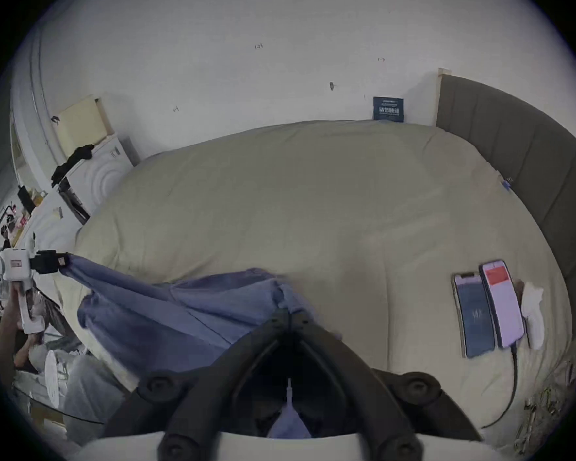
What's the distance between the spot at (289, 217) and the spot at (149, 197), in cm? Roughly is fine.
About 61cm apart.
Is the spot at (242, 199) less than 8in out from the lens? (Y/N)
N
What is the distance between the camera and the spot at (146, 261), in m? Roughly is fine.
The depth is 0.37m.
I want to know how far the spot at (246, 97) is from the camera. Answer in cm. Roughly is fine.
Roughly 86cm from the viewpoint.
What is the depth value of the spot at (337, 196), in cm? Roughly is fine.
40cm or so.
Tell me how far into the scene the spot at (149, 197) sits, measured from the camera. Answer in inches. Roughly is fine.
Roughly 24in from the viewpoint.
